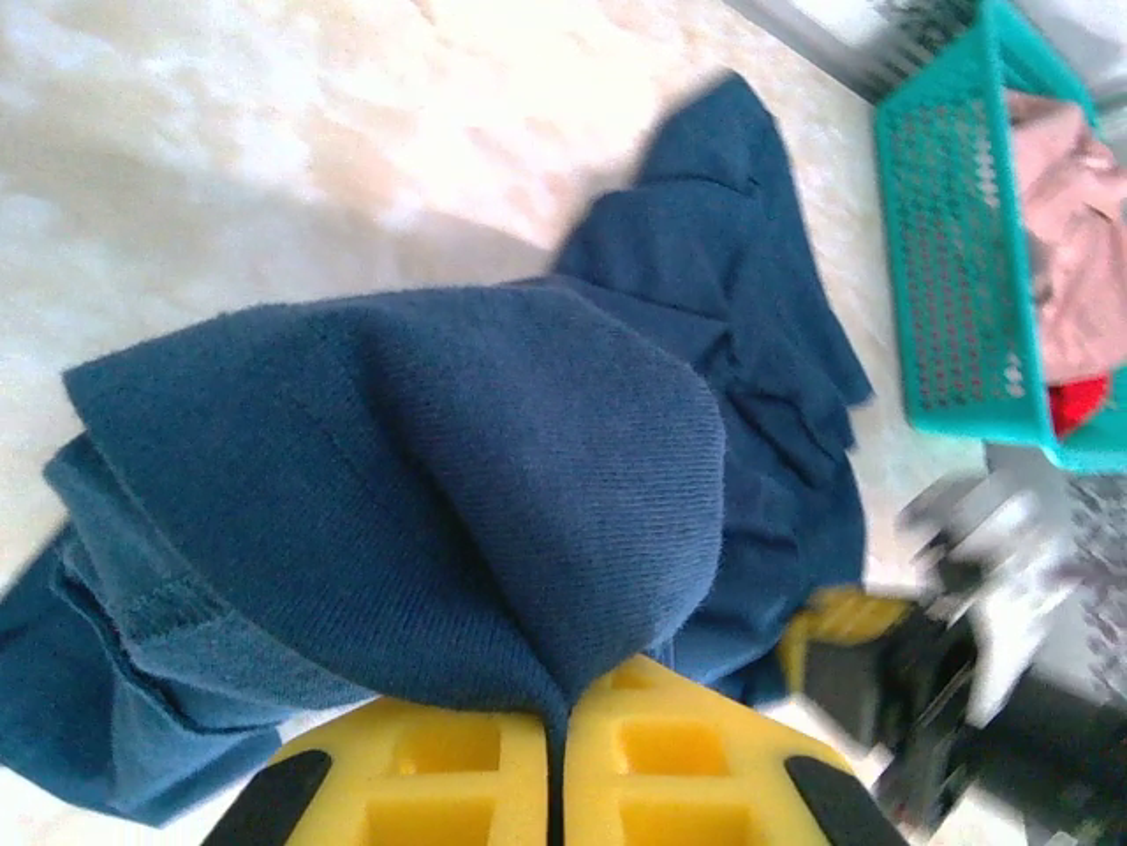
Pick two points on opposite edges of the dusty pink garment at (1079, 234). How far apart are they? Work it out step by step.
Real size ≈ 23.7 cm
Edge pixels: (1060, 100), (1100, 374)
Size in pixels = √((1100 − 1060)² + (374 − 100)²) = 277 px
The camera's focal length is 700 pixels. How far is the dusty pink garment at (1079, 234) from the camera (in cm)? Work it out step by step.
Distance = focal length × real size ÷ size in pixels = 700 × 23.7 ÷ 277 = 59.9 cm
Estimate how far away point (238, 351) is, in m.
0.080
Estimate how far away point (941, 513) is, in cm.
25.2
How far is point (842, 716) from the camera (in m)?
0.300
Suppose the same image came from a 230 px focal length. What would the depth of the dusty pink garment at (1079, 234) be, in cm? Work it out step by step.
Distance = focal length × real size ÷ size in pixels = 230 × 23.7 ÷ 277 = 19.7 cm
